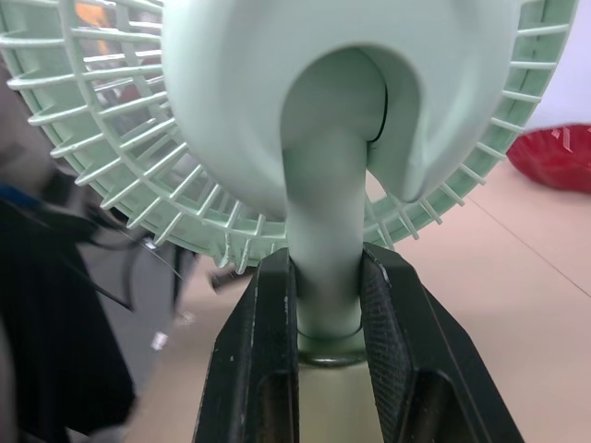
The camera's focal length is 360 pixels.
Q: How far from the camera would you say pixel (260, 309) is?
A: 6.6 centimetres
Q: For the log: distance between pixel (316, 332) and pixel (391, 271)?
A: 3.4 centimetres
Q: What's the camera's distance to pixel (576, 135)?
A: 59.0 centimetres
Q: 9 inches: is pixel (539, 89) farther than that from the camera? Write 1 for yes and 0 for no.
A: 0
